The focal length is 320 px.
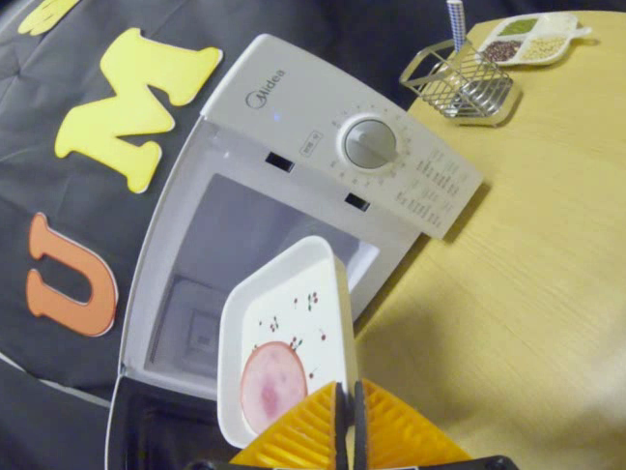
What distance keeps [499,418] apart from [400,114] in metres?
0.259

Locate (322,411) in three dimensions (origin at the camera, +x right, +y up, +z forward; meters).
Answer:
(0.002, -0.079, 0.104)

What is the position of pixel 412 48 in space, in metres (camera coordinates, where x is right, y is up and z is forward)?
(0.193, 0.452, 0.515)

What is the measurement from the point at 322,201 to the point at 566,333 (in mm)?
228

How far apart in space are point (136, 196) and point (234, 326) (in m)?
0.443

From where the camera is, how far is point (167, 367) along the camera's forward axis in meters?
0.313

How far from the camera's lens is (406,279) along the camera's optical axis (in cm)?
30.5

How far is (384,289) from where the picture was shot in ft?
1.074

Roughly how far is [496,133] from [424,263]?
0.185 metres

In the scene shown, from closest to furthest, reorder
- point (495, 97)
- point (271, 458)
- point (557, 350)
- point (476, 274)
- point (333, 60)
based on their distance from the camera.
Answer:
point (271, 458)
point (557, 350)
point (476, 274)
point (495, 97)
point (333, 60)

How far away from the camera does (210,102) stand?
0.186 metres

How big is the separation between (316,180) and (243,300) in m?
0.136

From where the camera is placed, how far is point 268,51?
174mm

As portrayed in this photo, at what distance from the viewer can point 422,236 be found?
12.41 inches

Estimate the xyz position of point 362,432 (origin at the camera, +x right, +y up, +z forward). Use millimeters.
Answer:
(16, -77, 85)

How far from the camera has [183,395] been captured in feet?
0.934

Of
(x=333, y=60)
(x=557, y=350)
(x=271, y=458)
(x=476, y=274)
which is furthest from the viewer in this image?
(x=333, y=60)

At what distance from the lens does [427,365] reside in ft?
0.738

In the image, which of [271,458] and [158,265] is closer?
[271,458]

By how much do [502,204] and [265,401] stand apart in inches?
10.55

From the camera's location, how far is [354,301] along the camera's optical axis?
1.047 ft

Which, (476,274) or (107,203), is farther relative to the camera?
(107,203)

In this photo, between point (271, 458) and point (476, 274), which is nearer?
point (271, 458)
